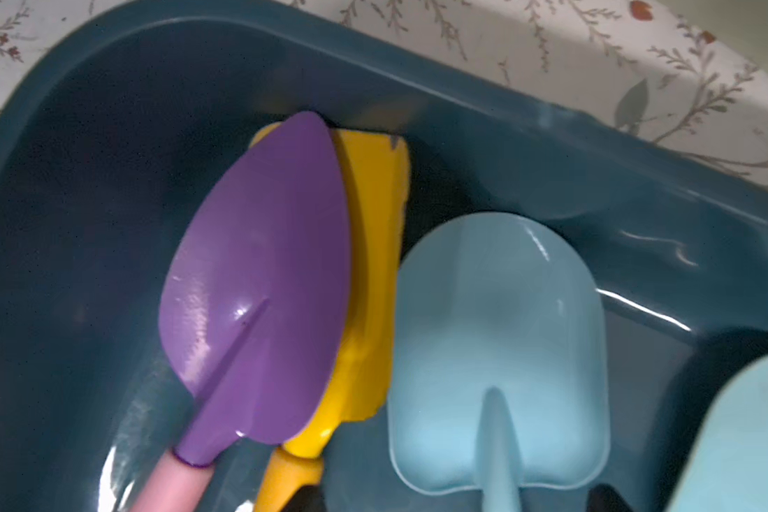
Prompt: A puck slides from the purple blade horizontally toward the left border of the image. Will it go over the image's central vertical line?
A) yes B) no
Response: B)

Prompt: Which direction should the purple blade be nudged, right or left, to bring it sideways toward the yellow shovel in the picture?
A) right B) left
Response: A)

